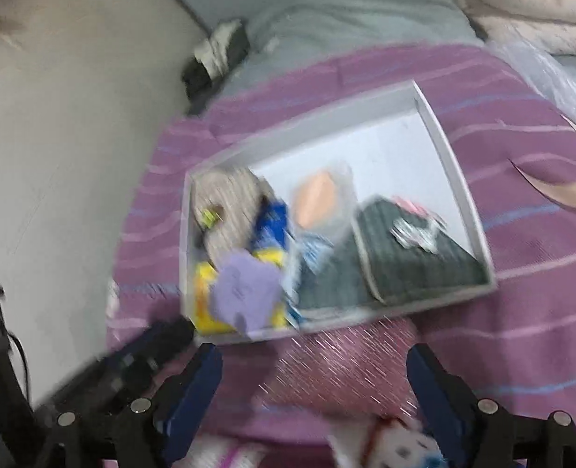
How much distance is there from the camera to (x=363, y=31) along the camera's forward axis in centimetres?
44.4

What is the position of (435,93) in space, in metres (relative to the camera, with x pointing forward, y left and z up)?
(0.246, -0.147, 0.152)

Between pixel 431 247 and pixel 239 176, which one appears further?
pixel 239 176

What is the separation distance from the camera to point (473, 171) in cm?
19.7

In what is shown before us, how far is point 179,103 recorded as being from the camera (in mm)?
721

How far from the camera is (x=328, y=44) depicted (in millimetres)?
456

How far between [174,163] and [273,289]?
0.322 m

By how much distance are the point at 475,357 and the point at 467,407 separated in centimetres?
11.0

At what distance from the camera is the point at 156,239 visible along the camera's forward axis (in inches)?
13.51

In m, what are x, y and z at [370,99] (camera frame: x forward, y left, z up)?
(0.240, -0.074, 0.128)

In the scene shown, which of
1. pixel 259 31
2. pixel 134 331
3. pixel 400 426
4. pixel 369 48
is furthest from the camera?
pixel 259 31

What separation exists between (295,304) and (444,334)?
10.4 cm

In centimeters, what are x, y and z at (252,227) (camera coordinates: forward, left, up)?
(25.8, 3.2, 0.6)

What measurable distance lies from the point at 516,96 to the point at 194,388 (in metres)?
0.327

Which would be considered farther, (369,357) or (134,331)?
(134,331)

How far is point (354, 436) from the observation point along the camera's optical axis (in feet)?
0.433

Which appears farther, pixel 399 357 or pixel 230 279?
pixel 230 279

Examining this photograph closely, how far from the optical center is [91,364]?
0.152 m

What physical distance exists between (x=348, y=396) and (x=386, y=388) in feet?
0.076

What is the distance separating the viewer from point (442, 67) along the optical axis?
262 mm

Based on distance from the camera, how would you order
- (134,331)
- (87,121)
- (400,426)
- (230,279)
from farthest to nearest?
(87,121) → (134,331) → (230,279) → (400,426)

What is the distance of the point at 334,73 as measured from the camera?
35.3cm

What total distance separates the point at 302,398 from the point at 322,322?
2.23 inches
